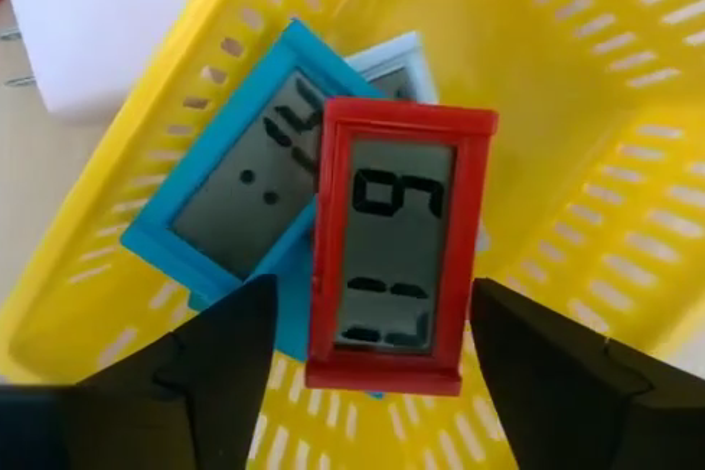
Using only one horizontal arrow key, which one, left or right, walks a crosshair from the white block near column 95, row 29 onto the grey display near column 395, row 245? right
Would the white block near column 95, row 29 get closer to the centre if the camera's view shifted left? yes
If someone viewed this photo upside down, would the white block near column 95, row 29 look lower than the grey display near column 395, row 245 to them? yes
